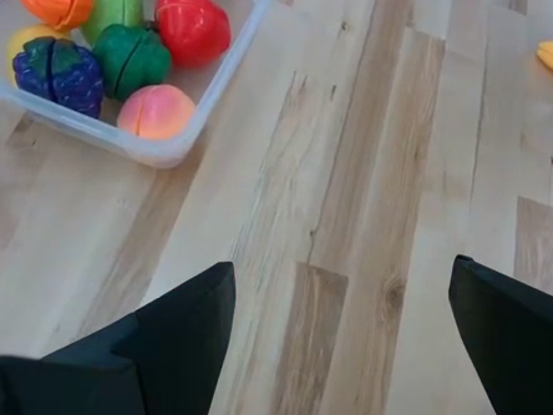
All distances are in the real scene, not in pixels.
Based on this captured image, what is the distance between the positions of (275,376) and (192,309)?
206 mm

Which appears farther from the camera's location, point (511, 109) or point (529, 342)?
point (511, 109)

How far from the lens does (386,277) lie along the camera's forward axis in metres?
0.297

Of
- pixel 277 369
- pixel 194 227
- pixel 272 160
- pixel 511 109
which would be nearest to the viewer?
pixel 277 369

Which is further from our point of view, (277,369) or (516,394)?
(277,369)

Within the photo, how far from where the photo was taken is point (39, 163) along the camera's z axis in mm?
293

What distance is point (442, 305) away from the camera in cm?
29.4

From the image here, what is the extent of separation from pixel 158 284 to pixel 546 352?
0.802 feet

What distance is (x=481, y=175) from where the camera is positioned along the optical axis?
341mm

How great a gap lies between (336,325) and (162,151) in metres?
0.163

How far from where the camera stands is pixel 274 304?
0.917 feet

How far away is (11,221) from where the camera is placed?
27.7 cm

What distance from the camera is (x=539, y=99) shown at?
383 mm

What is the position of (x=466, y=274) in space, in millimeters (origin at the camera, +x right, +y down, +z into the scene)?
(45, 16, 93)

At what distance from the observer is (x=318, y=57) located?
1.189 feet

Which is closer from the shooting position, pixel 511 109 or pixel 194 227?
pixel 194 227

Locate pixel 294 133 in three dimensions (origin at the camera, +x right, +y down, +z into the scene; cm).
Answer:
(1.5, -6.0, 33.0)

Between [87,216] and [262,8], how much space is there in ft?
0.623

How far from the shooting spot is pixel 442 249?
1.019 ft

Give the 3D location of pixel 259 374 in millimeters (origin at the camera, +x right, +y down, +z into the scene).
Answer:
(-11, 108, 262)

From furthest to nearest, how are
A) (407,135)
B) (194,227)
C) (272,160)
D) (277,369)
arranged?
1. (407,135)
2. (272,160)
3. (194,227)
4. (277,369)

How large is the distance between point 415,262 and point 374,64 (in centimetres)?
18.8

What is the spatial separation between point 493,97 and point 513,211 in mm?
118
